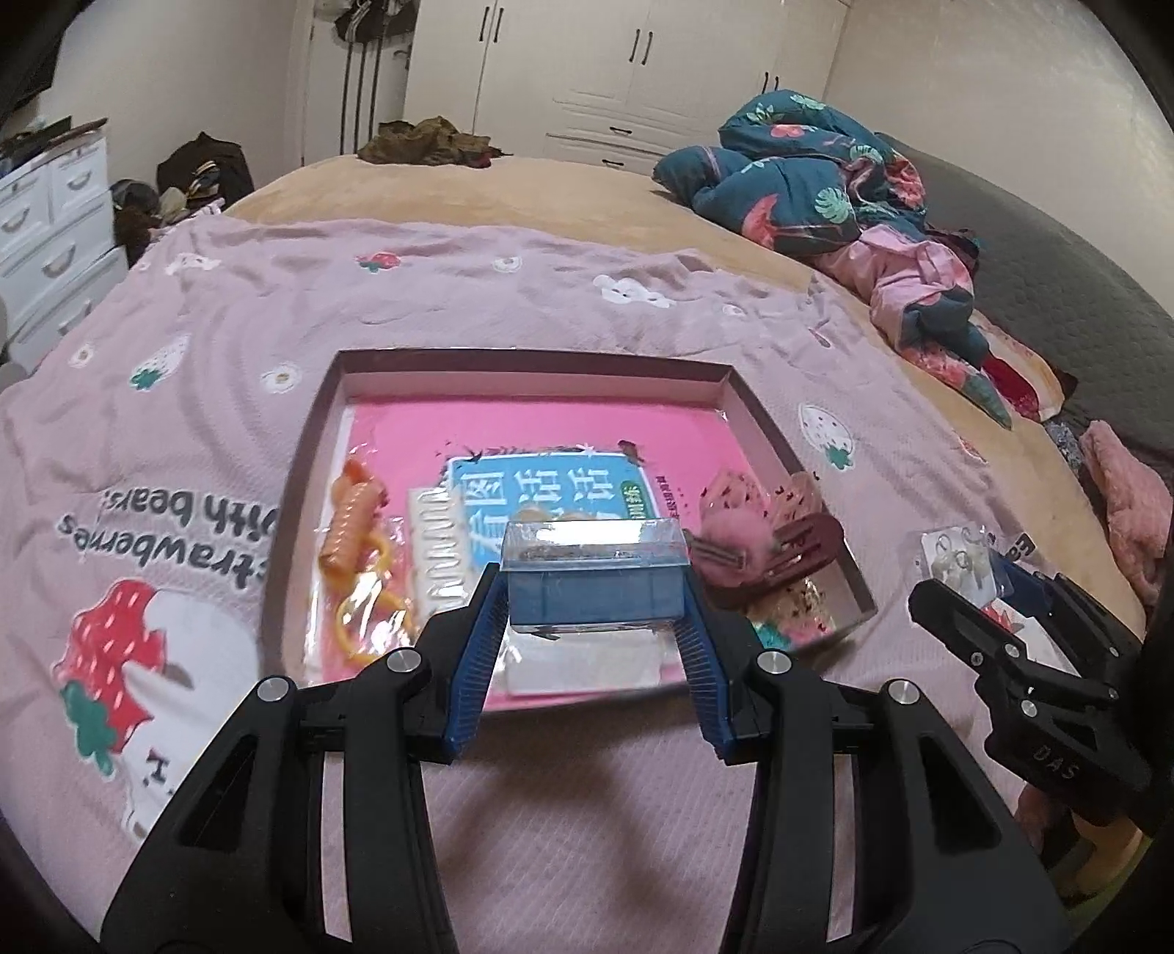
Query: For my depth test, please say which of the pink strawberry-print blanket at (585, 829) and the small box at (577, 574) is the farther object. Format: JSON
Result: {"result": "pink strawberry-print blanket"}
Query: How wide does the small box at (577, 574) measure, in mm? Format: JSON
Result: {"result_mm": 26}
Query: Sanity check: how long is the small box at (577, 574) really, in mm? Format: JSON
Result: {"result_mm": 41}
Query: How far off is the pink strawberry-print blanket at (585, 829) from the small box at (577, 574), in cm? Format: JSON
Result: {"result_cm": 13.1}
